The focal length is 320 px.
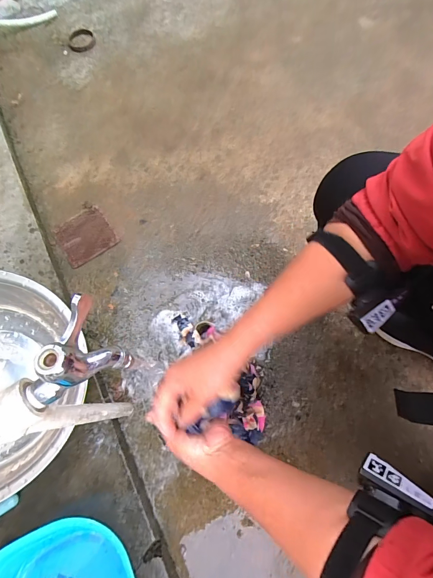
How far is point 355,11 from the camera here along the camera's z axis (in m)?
0.919

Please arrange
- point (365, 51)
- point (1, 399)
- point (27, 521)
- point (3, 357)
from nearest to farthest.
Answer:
point (1, 399)
point (27, 521)
point (3, 357)
point (365, 51)

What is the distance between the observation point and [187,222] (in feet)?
2.510

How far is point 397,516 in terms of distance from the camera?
0.284 meters

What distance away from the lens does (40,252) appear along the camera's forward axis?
691mm

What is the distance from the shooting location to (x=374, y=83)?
88.3 centimetres

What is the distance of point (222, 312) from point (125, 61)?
31.87 inches

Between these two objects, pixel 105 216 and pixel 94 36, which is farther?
pixel 94 36

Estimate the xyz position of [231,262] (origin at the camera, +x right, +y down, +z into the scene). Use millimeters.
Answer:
(35, -64, 758)

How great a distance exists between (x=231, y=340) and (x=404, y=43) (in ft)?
3.504

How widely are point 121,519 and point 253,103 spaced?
3.221ft

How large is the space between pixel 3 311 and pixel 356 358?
2.273 feet

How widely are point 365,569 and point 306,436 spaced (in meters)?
0.368

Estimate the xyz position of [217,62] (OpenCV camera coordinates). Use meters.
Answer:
(0.002, -0.665, 0.938)

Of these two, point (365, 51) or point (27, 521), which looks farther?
point (365, 51)

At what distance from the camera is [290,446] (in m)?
0.610

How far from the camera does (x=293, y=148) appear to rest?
0.817 m

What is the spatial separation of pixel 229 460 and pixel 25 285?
0.440 metres

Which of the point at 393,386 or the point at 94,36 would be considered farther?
the point at 94,36

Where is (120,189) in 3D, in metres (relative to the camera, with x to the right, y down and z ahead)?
(-0.240, -0.249, 0.798)

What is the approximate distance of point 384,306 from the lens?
0.357 meters

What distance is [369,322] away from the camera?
0.361 meters

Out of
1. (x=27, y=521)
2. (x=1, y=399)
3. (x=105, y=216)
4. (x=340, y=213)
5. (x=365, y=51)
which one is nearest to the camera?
(x=1, y=399)
